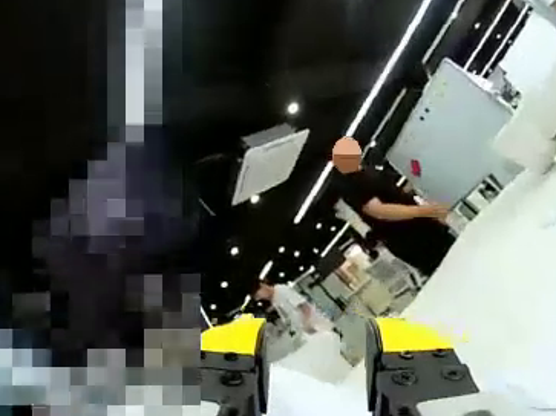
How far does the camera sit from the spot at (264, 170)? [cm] Around 362.7cm
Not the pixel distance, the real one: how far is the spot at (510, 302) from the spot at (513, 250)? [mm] Around 165mm
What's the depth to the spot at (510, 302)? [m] Around 0.292m
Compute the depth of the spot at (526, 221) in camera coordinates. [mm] Around 453mm
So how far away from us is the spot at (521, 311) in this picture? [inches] Around 9.9in
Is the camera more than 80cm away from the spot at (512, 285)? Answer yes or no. No
